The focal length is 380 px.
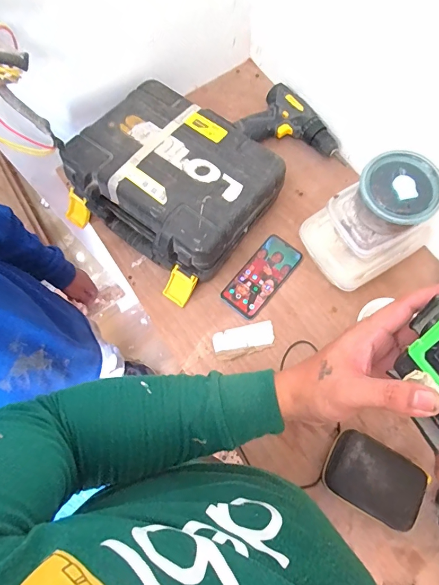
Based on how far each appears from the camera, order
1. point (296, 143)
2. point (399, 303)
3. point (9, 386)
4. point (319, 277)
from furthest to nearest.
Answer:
point (296, 143) > point (319, 277) > point (9, 386) > point (399, 303)

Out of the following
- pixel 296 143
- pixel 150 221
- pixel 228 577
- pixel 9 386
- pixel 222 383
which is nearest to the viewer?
pixel 228 577

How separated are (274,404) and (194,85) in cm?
73.3

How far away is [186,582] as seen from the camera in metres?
0.214

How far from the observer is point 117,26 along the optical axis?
669 millimetres

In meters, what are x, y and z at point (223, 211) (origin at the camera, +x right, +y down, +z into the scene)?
(0.006, -0.131, 0.605)

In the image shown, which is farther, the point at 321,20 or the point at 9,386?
the point at 321,20

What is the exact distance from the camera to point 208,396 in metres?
0.343

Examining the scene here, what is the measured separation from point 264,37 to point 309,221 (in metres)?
0.436

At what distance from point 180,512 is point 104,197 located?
1.721 ft

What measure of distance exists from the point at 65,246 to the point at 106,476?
4.834ft

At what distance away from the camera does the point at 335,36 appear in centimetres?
78.1

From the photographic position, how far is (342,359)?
0.310 m

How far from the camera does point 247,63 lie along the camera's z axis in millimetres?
856

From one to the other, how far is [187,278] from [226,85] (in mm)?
469

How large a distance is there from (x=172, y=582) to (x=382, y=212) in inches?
19.52

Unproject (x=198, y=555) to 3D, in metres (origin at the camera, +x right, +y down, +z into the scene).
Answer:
(-0.013, 0.166, 0.238)

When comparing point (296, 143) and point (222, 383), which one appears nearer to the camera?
point (222, 383)

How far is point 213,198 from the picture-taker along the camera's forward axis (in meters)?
0.612

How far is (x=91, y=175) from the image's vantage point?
62.0 cm

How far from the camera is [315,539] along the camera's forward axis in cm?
31.3

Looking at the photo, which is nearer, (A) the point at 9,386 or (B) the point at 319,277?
(A) the point at 9,386

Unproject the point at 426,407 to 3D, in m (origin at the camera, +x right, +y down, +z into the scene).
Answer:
(0.139, 0.078, 0.254)
